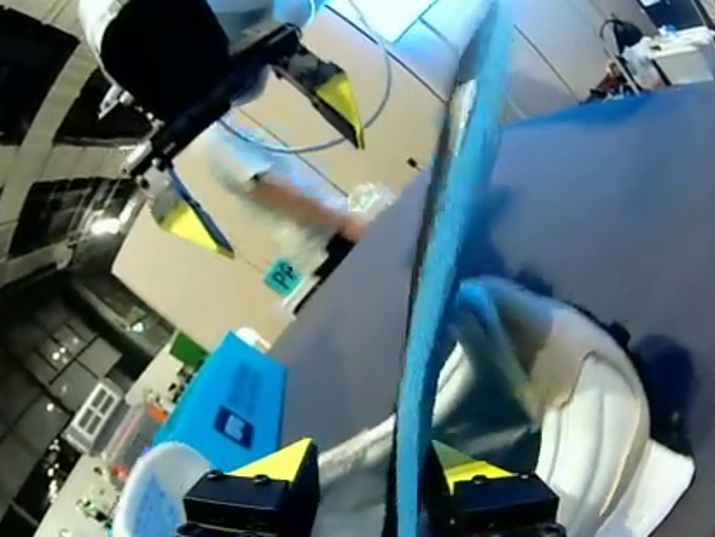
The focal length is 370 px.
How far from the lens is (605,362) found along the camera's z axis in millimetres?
86

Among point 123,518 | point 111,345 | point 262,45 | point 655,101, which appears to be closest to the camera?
point 123,518

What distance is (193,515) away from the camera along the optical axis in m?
0.069

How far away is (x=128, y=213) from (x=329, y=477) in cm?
829.4

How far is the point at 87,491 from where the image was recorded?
15.487 ft

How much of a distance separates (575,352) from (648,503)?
0.271ft

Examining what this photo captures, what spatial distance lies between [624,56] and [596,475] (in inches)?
102.62

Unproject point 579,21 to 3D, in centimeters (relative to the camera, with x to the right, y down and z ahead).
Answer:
(150.8, -179.6, 178.7)

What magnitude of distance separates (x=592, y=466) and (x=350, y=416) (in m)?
0.315

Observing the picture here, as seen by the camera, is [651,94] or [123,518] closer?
[123,518]

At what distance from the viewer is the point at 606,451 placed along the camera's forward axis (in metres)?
0.077

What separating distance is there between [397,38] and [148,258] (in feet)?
6.977

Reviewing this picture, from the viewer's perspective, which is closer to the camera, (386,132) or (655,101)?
(655,101)

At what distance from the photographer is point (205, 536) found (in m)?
0.063

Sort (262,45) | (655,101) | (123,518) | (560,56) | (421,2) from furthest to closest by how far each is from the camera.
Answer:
(560,56) > (421,2) > (655,101) > (262,45) > (123,518)

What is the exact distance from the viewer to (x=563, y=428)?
80mm

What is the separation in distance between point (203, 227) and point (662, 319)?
0.809ft

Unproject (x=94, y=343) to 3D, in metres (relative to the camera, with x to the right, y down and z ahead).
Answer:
(-5.932, 1.517, 6.544)

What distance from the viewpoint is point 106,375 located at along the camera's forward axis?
20.498 ft

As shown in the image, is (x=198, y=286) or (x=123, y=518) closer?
(x=123, y=518)

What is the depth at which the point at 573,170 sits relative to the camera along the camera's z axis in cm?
32.5

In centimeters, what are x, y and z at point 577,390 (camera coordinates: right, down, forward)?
(6.0, 3.2, 8.3)

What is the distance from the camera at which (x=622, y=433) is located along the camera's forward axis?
0.258ft
